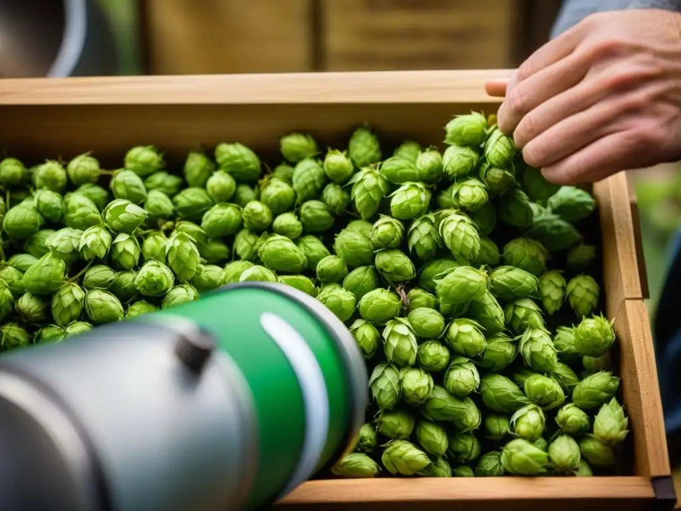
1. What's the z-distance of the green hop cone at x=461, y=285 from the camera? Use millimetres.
617 mm
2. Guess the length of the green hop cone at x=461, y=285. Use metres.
0.032 m
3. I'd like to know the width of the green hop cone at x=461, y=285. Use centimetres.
2.1 cm
